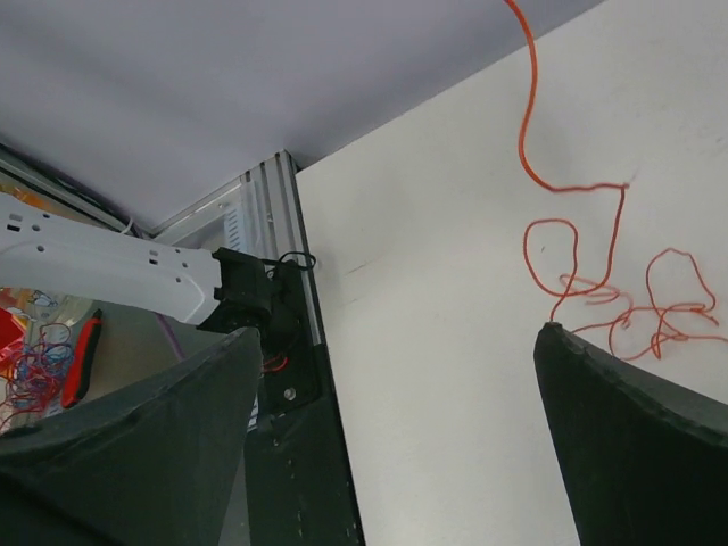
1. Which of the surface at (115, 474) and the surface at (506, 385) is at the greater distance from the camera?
The surface at (506, 385) lies farther out.
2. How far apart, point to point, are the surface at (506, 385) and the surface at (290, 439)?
About 25.4 cm apart.
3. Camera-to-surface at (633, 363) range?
About 42.3 cm.
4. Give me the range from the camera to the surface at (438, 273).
Roughly 56.1 cm from the viewpoint.
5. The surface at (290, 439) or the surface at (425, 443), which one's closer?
The surface at (425, 443) is closer to the camera.
